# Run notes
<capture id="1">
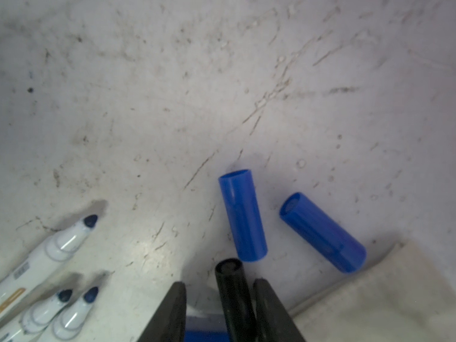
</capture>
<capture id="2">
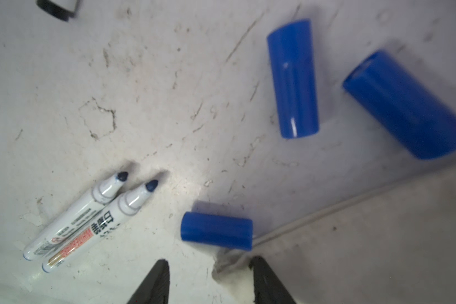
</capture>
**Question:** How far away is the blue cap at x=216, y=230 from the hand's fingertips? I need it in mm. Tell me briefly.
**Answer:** It measures 21 millimetres.

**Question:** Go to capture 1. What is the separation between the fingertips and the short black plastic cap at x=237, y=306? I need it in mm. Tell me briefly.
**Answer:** approx 12 millimetres

